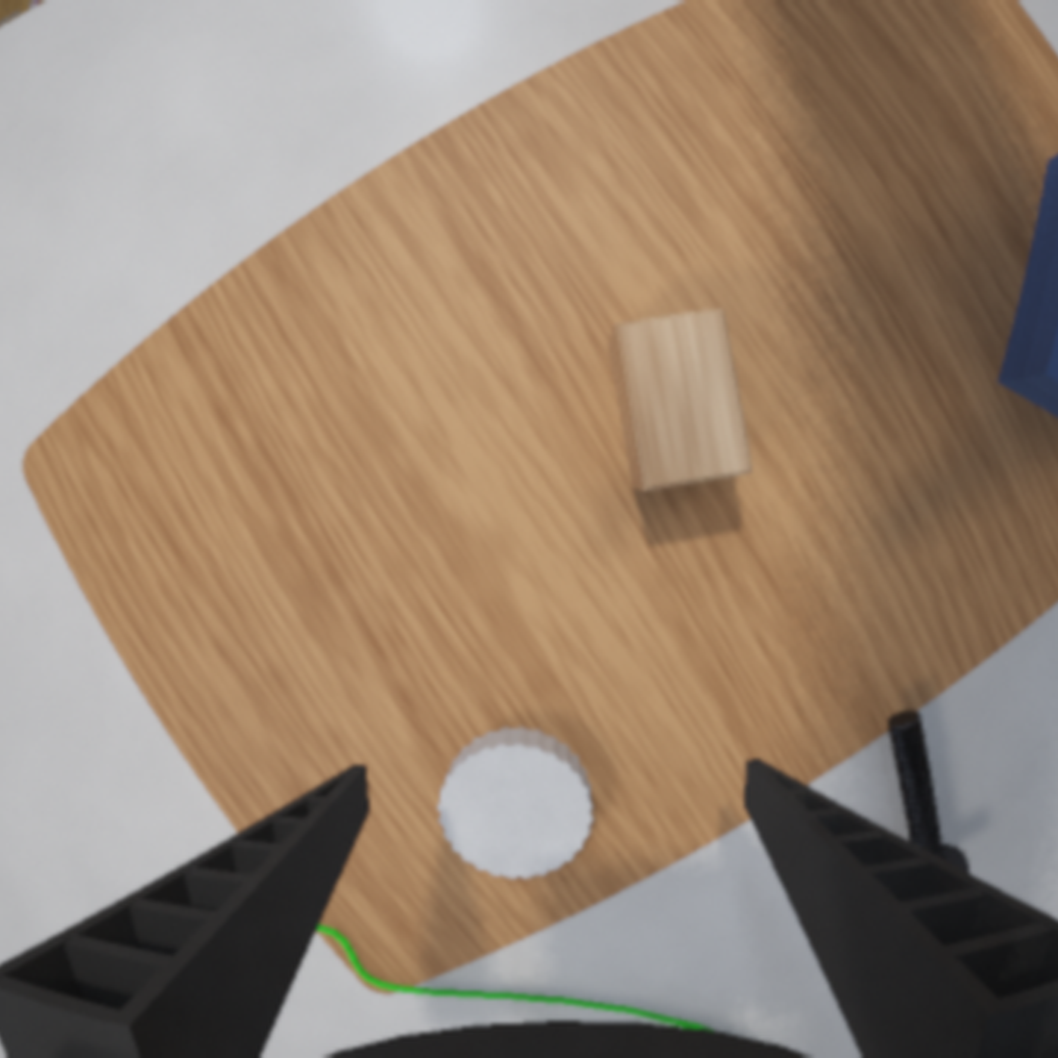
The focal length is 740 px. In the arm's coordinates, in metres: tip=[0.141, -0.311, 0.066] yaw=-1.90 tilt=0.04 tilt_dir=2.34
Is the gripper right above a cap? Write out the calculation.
Cap: pixel (515, 803)
Where the gripper would land: (560, 674)
Offset right in the image: about -0.014 m
Offset up in the image: about -0.037 m
Image right, in the arm's axes = (cos(yaw), sin(yaw)) = (cos(-1.90), sin(-1.90)) = (-0.323, -0.946)
Image up, in the arm's axes = (-sin(yaw), cos(yaw)) = (0.946, -0.323)
Move = offset right * image right + offset up * image up = -0.014 * (-0.323, -0.946) + (-0.037) * (0.946, -0.323) = (-0.030, 0.025) m
Target = tip + move = (0.141, -0.311) + (-0.030, 0.025) = (0.111, -0.286) m
Length of the move = sqrt((-0.030)^2 + 0.025^2) = 0.039 m
Lined up (within 0.02 m)? 0.039 >= 0.02, so no
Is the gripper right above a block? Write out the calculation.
Block: pixel (680, 401)
Where the gripper would land: (560, 674)
Offset right in the image: about 0.032 m
Offset up in the image: about 0.082 m
Image right, in the arm's axes = (cos(yaw), sin(yaw)) = (cos(-1.90), sin(-1.90)) = (-0.323, -0.946)
Image up, in the arm's axes = (-sin(yaw), cos(yaw)) = (0.946, -0.323)
Move = offset right * image right + offset up * image up = 0.032 * (-0.323, -0.946) + 0.082 * (0.946, -0.323) = (0.067, -0.057) m
Target = tip + move = (0.141, -0.311) + (0.067, -0.057) = (0.208, -0.368) m
Length of the move = sqrt(0.067^2 + (-0.057)^2) = 0.088 m
Lined up (within 0.02 m)? 0.088 >= 0.02, so no
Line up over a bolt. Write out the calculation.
Bolt: pixel (918, 786)
Where the gripper would land: (560, 674)
Offset right in the image: about 0.117 m
Offset up in the image: about -0.037 m
Image right, in the arm's axes = (cos(yaw), sin(yaw)) = (cos(-1.90), sin(-1.90)) = (-0.323, -0.946)
Image up, in the arm's axes = (-sin(yaw), cos(yaw)) = (0.946, -0.323)
Move = offset right * image right + offset up * image up = 0.117 * (-0.323, -0.946) + (-0.037) * (0.946, -0.323) = (-0.073, -0.099) m
Target = tip + move = (0.141, -0.311) + (-0.073, -0.099) = (0.068, -0.410) m
Length of the move = sqrt((-0.073)^2 + (-0.099)^2) = 0.123 m
Already lined up (within 0.02 m)? 0.123 >= 0.02, so no
